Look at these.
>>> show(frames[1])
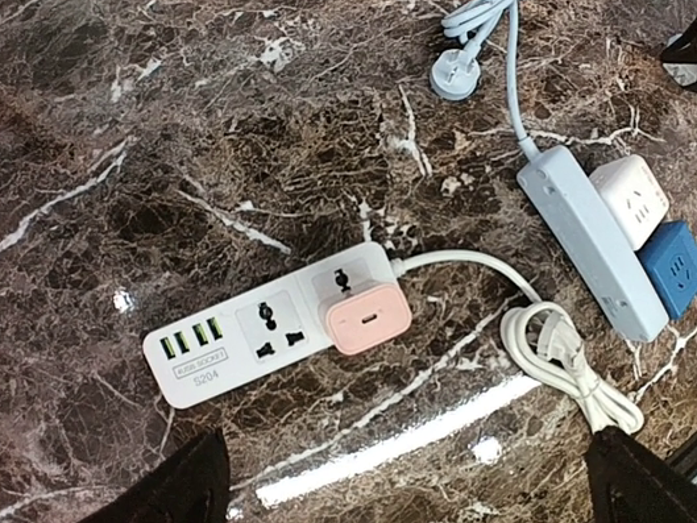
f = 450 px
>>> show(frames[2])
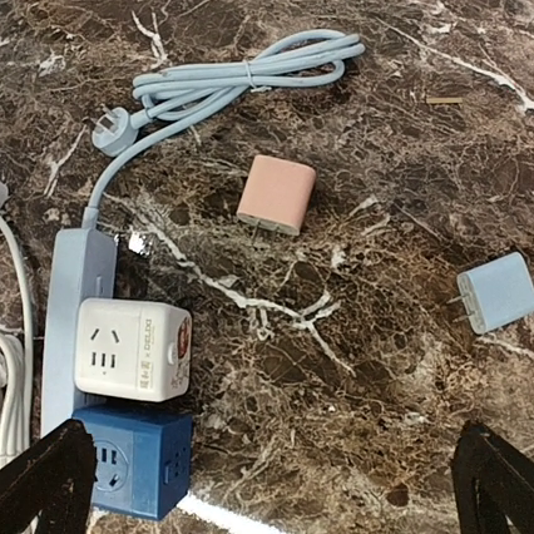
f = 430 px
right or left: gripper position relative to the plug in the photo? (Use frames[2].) Right.
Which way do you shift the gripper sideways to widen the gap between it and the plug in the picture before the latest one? Left.
